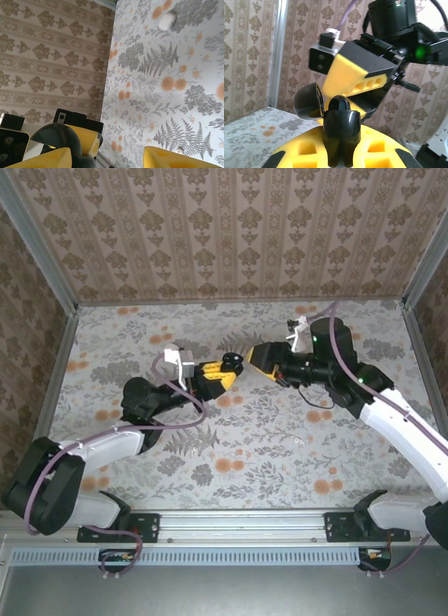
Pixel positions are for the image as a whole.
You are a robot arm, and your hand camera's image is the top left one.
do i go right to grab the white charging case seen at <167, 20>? Yes
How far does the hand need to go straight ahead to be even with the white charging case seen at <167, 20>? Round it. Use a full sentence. Depth-wise, along the approach, the white charging case seen at <167, 20> lies in front of the fingers by 0.40 metres.
